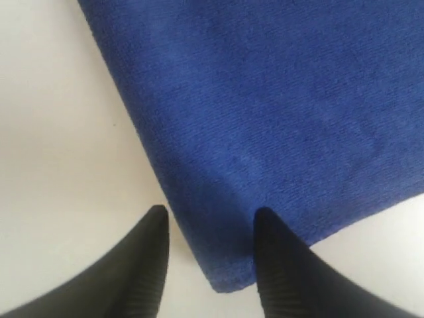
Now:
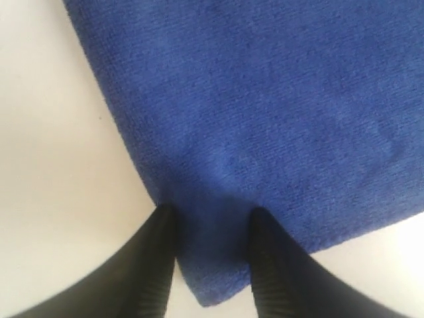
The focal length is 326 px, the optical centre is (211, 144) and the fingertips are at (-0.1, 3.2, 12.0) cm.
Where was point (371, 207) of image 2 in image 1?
[358, 197]
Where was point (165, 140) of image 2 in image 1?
[177, 139]
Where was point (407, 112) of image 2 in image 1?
[384, 113]
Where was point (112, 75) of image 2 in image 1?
[131, 83]
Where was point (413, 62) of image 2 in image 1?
[387, 70]
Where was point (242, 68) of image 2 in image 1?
[240, 78]
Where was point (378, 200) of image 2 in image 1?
[364, 190]
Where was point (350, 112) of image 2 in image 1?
[335, 114]
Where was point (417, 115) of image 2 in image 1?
[394, 115]
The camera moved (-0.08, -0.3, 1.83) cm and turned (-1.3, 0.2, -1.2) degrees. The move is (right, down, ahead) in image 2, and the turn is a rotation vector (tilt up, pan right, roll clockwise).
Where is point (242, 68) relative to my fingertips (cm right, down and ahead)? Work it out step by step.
In image 1: (240, 78)
Lens distortion: small
With the camera's turn undone = (240, 78) rotated by (1.3, -0.2, 1.2) degrees = (240, 71)
Shift in y = 71 − 68 = 3 px, too small to triangulate
Depth by eye ≈ 11.2 cm
Right of the camera = (x − centre x) × depth / focal length = (242 − 211) × 11.2 / 326 = 1.1 cm
Down from the camera = (y − centre y) × depth / focal length = (68 − 144) × 11.2 / 326 = -2.6 cm
Offset = (right, down, depth) − fingertips = (1.1, -2.6, 11.2) − (-0.1, 3.2, 12.0) = (1.2, -5.8, -0.8) cm
Would closing now pinch that exact spot? no
